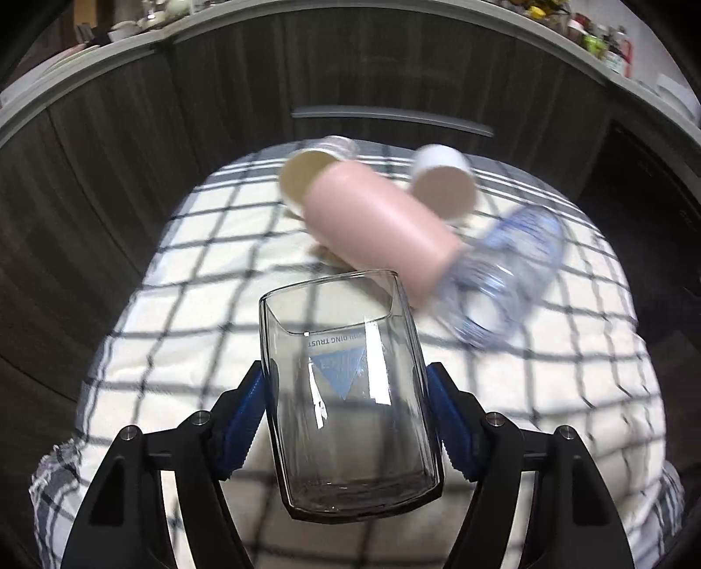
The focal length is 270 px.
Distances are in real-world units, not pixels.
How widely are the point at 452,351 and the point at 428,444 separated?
107 millimetres

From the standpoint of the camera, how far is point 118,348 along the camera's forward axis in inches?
6.67

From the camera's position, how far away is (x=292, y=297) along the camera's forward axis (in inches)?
4.41

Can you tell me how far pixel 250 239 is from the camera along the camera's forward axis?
0.238m

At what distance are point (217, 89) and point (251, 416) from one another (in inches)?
34.73

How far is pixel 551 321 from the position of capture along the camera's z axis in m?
0.188

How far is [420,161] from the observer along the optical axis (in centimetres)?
22.1

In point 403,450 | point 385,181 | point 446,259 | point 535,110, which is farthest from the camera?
point 535,110

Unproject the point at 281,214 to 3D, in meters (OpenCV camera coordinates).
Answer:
(-0.067, -0.084, 0.258)

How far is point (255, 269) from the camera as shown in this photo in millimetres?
215

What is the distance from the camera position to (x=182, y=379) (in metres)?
0.160

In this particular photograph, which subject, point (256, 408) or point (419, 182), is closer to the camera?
point (256, 408)

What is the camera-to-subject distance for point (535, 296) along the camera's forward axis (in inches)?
5.76

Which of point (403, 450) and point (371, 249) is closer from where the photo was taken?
point (403, 450)

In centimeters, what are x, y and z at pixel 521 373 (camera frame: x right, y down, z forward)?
(12.9, 5.7, 16.4)

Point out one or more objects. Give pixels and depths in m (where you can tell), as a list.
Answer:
- checked cloth (175, 359): 0.168 m
- clear square-sided glass cup (346, 394)

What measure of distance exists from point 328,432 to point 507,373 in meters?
0.147

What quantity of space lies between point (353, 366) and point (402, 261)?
0.089 metres
